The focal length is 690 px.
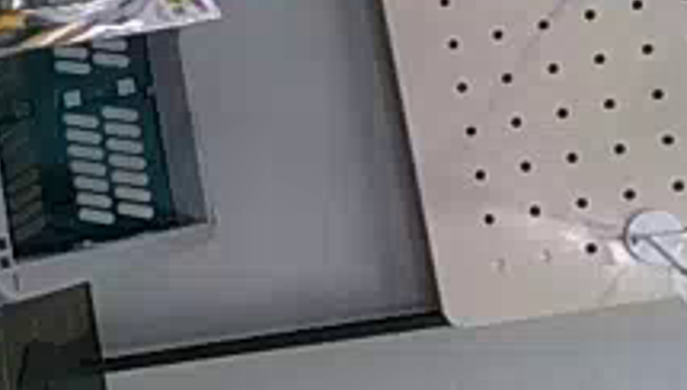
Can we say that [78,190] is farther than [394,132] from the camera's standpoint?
No

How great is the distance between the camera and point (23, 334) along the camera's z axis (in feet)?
1.477

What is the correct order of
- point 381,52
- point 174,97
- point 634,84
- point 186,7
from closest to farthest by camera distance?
point 186,7
point 174,97
point 634,84
point 381,52

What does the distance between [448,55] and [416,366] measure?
0.212 meters

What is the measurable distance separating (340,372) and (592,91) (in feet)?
0.827

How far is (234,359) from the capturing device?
0.499 metres

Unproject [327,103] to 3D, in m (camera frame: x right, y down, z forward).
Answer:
(-0.012, -0.066, 0.497)

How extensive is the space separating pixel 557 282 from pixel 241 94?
25.2 cm

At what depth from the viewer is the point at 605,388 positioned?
48.0 cm

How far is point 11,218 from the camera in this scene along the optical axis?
1.225 ft

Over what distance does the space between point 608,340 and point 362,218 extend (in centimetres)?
18.0

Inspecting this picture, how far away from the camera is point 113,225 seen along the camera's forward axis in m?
0.367

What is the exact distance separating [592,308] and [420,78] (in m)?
0.182

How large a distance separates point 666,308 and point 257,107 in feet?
1.007

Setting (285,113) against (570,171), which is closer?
(570,171)

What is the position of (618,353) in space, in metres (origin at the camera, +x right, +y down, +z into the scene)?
(0.179, 0.103, 0.477)

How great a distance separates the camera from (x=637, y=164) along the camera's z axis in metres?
0.447

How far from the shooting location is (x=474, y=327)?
482 mm

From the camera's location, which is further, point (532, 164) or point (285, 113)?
point (285, 113)

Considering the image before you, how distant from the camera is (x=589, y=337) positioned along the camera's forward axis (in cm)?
47.8

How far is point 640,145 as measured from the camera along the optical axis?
0.446m

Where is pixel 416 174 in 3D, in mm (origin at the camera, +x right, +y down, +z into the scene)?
(50, -15, 488)

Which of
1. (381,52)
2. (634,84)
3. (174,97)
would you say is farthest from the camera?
(381,52)
